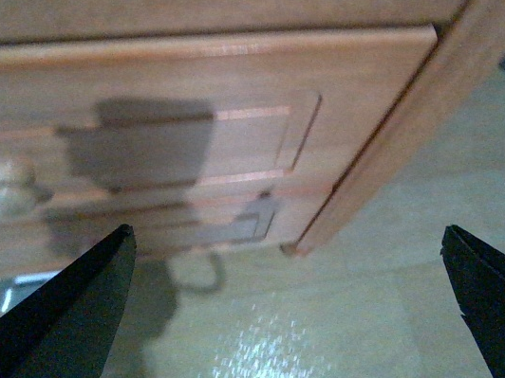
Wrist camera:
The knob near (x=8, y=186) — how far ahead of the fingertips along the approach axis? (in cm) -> 7.7
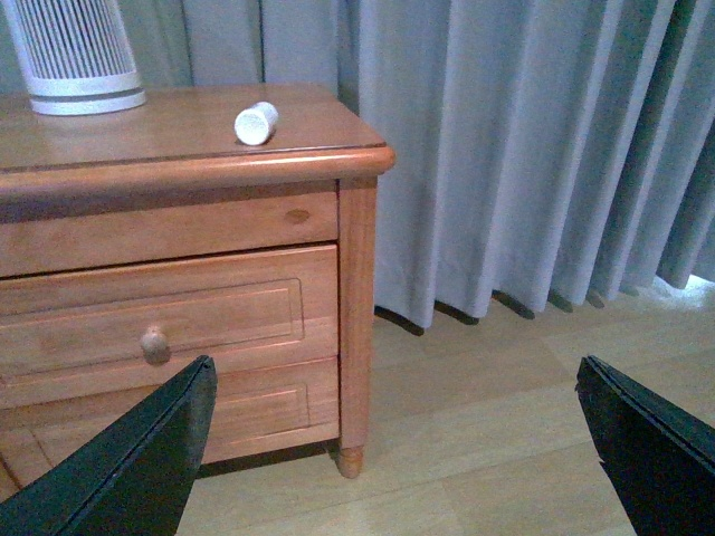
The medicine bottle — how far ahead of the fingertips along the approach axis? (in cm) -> 32.7
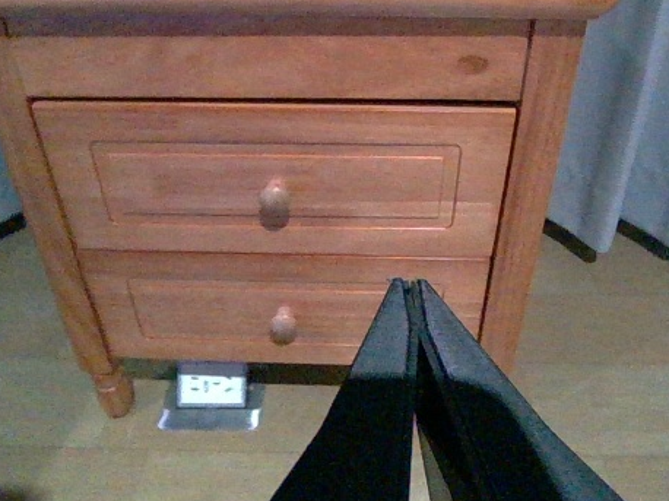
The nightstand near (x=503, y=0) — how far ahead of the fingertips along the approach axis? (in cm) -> 32.4
